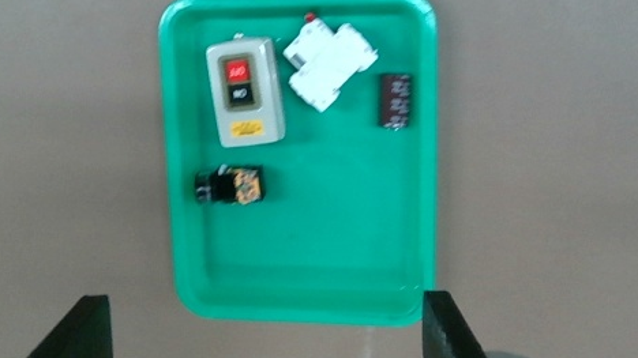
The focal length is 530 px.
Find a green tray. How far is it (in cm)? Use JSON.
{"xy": [312, 248], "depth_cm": 55.3}
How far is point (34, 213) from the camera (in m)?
0.591
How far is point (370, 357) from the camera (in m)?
0.564
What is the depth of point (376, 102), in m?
0.521
